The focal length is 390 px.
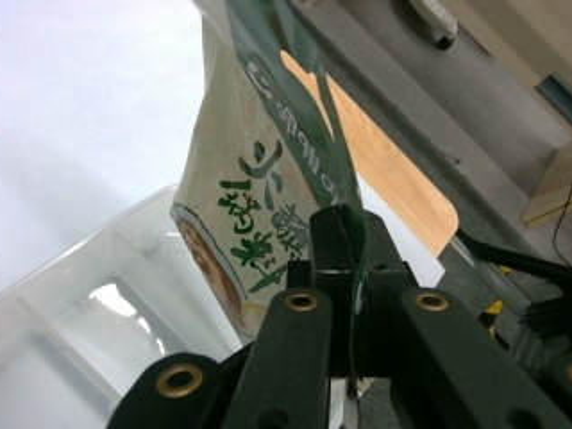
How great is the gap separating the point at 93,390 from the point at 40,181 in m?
0.137

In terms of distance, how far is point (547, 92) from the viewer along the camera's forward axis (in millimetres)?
1092

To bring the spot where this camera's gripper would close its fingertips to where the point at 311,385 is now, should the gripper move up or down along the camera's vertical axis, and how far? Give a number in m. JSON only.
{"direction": "down", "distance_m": 0.017}

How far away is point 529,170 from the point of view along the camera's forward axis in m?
1.488

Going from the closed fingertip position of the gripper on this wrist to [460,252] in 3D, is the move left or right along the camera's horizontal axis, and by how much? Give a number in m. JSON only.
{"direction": "right", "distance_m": 0.549}

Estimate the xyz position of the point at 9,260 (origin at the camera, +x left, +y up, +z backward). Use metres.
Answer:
(0.162, -0.027, -0.236)

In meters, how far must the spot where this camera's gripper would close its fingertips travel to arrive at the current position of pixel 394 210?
0.286

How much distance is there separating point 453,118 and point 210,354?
1.464 metres

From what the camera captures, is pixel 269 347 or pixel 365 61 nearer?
pixel 269 347

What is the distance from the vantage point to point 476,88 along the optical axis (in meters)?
1.598

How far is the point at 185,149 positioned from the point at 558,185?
1462mm

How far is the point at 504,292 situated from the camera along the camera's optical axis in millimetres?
1209

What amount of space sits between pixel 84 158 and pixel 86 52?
9.7cm

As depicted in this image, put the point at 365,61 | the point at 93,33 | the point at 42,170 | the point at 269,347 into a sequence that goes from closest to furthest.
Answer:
1. the point at 269,347
2. the point at 42,170
3. the point at 93,33
4. the point at 365,61

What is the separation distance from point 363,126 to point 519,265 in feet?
3.214

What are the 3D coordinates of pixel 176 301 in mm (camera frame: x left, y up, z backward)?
(71, -57, -258)

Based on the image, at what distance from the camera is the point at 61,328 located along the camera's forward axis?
0.757ft

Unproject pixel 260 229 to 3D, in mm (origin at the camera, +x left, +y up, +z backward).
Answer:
(10, -6, -149)

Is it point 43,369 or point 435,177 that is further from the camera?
point 435,177

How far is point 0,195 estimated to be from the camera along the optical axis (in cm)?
24.9

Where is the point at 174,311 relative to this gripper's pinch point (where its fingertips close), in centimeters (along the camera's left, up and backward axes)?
(8.7, -5.7, -14.3)

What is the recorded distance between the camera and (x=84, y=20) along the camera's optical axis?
1.073 feet

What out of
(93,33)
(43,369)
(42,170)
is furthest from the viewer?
(93,33)

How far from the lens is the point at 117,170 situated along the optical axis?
0.923 ft

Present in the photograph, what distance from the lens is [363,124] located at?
0.419m

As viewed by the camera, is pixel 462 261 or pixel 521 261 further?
pixel 462 261

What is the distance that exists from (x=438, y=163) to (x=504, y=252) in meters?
0.369
